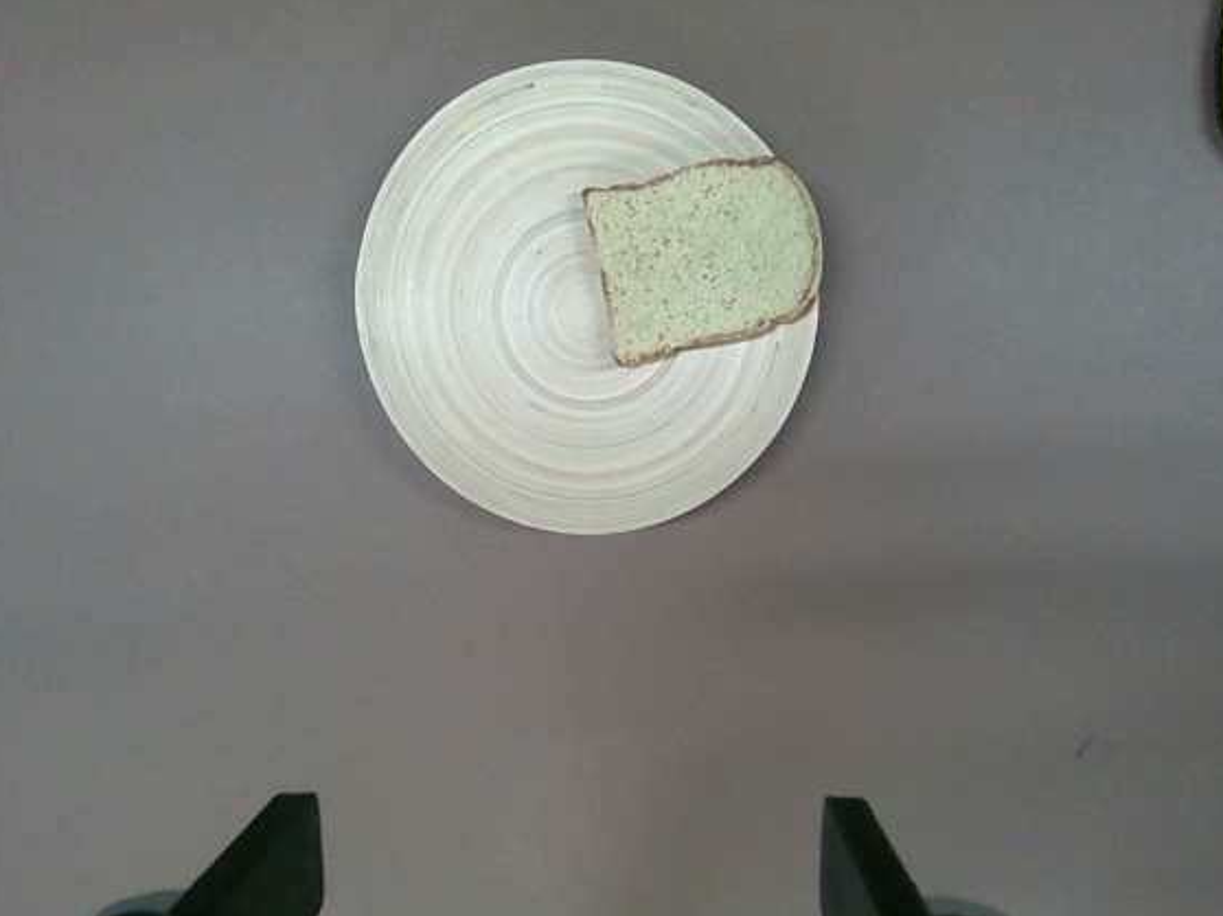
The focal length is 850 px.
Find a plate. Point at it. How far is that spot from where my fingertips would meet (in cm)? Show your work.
Where the fingertips would meet: pixel (571, 848), depth ≈ 16.4 cm
Plate: pixel (503, 386), depth ≈ 58.7 cm
Ahead = object depth - fingertip depth = 58.7 - 16.4 = 42.3 cm
Right of the fingertips ≈ -7.4 cm
Down from the fingertips ≈ -15.9 cm
Total distance = sqrt(ahead^2 + right^2 + down^2) = sqrt(42.3^2 + (-7.4)^2 + (-15.9)^2) = 45.8 cm
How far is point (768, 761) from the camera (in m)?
0.651
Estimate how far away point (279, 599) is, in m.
0.635
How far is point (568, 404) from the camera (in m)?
0.592
